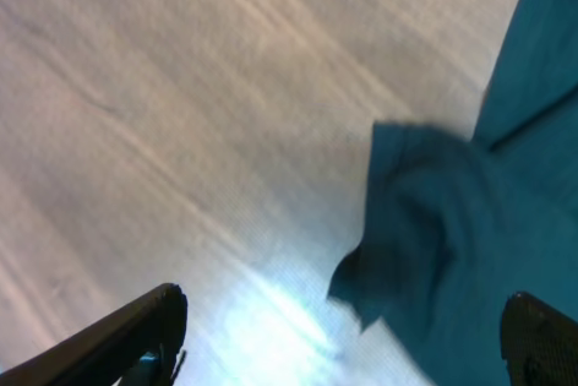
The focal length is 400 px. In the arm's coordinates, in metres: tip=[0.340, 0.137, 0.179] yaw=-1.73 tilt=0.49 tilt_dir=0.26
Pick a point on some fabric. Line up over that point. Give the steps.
Fabric: at (572, 208)
Where the gripper would land: (401, 213)
Error right in the picture ≈ 0.108 m
Error up in the picture ≈ 0.007 m
Picture right, in the arm's axes = (cos(yaw), sin(yaw)) = (cos(-1.73), sin(-1.73)) = (-0.159, -0.987)
Picture up, in the arm's axes = (-sin(yaw), cos(yaw)) = (0.987, -0.159)
Move = error right · picture right + error up · picture up = 0.108 · (-0.159, -0.987) + 0.007 · (0.987, -0.159) = (-0.010, -0.108) m
Goal = tip + move = (0.340, 0.137) + (-0.010, -0.108) = (0.330, 0.029) m
Distance to move = √((-0.010)² + (-0.108)²) = 0.108 m
Already lined up (within 0.02 m)? 0.108 ≥ 0.02, so no
